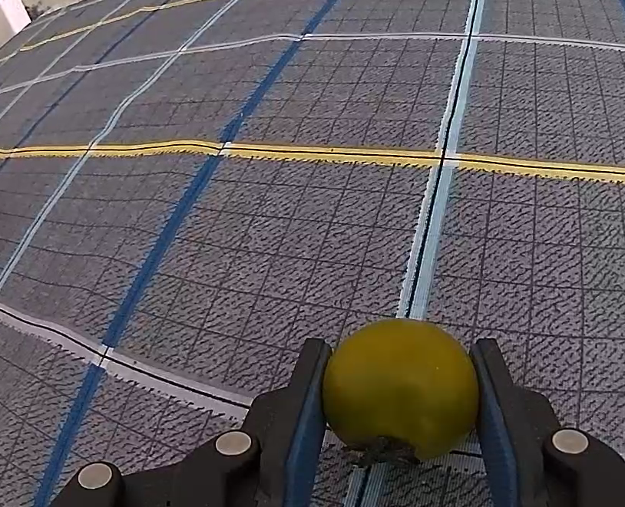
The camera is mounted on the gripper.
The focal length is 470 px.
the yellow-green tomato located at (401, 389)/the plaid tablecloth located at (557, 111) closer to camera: the yellow-green tomato
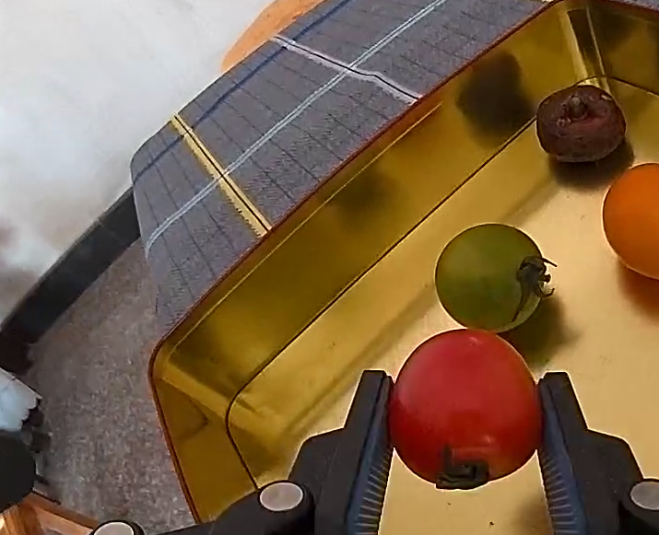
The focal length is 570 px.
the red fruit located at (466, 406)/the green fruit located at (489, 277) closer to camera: the red fruit
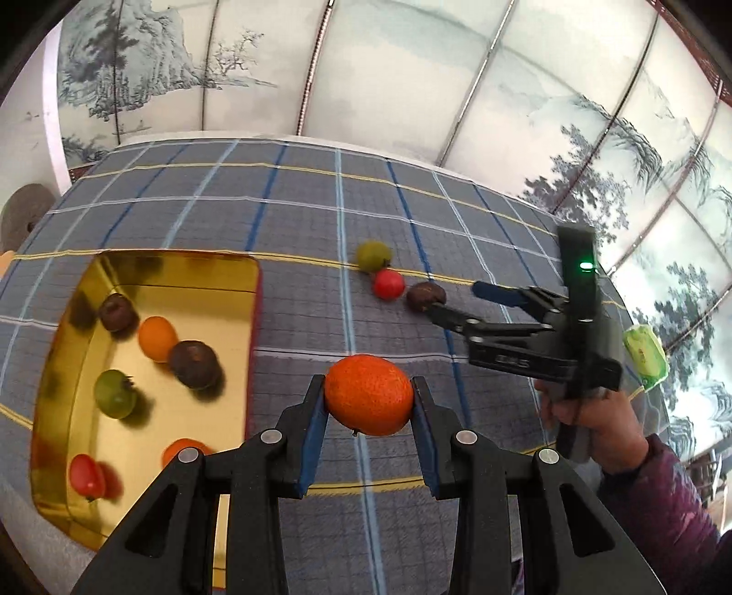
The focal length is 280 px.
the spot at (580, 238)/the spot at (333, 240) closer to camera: the spot at (580, 238)
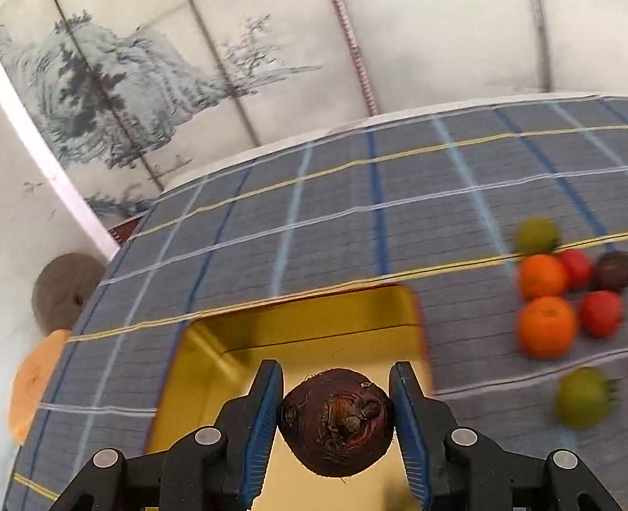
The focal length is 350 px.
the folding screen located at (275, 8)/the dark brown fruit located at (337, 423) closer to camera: the dark brown fruit
